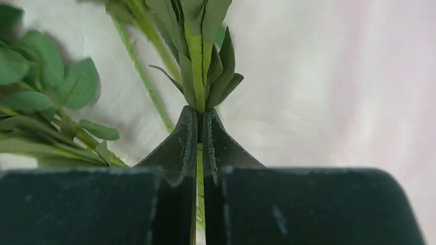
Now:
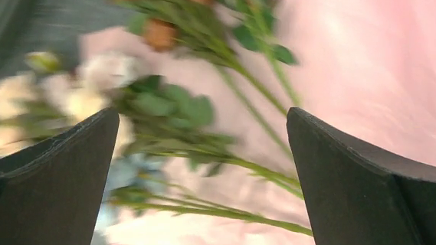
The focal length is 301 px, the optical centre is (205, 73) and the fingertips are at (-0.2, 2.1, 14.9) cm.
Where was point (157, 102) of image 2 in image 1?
[0, 59]
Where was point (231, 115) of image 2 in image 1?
[123, 97]
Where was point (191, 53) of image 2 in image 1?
out of view
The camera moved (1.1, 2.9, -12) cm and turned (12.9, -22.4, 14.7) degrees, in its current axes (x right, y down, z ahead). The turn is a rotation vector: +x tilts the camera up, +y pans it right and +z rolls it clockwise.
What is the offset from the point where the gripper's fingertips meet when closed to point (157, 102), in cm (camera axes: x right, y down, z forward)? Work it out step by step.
Same point in image 1: (0, 59)
Lens distortion: small
Without the rotation = (0, 59) rotated by (-12.9, 22.4, -14.7) degrees = (148, 157)
Shift in y = 157 - 102 = 55 px
Pixels from centre = 157 - 73 = 84 px
Depth = (focal length * move down - pixels from centre * move ahead) / shift = (301 * 2.9 - 84 * (-12)) / 55 = (872.9 - (-1008)) / 55 = 1880.9 / 55 = 34.2 cm
Right of the camera = (x - centre x) * depth / focal length = (157 - 205) * 34.2 / 301 = -5.5 cm
Down from the camera = (y - centre y) * depth / focal length = (102 - 73) * 34.2 / 301 = 3.3 cm
From the fingertips = (right, down, depth) - fingertips = (-5.5, 3.3, 34.2) - (-0.2, 2.1, 14.9) = (-5.3, 1.2, 19.3) cm
If I closed now, would that point be between the fingertips? no
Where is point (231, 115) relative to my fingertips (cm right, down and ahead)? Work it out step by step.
Same point in image 1: (123, 97)
Lens distortion: small
Without the rotation = (123, 97) rotated by (-12.9, 22.4, -14.7) degrees = (259, 172)
Shift in y = 172 - 115 = 57 px
Pixels from centre = 172 - 73 = 99 px
Depth = (focal length * move down - pixels from centre * move ahead) / shift = (301 * 2.9 - 99 * (-12)) / 57 = (872.9 - (-1188)) / 57 = 2060.9 / 57 = 36.2 cm
Right of the camera = (x - centre x) * depth / focal length = (231 - 205) * 36.2 / 301 = 3.1 cm
Down from the camera = (y - centre y) * depth / focal length = (115 - 73) * 36.2 / 301 = 5.1 cm
From the fingertips = (right, down, depth) - fingertips = (3.1, 5.1, 36.2) - (-0.2, 2.1, 14.9) = (3.3, 3.0, 21.3) cm
If I closed now, would that point be between the fingertips? no
